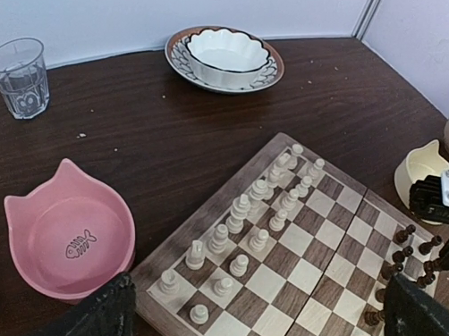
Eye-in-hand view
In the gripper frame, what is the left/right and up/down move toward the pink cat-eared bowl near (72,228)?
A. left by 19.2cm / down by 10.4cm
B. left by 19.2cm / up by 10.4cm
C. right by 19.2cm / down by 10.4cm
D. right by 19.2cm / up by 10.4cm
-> A
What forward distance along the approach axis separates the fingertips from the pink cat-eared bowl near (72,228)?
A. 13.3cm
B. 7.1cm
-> A
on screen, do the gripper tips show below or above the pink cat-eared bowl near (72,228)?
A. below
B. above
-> A
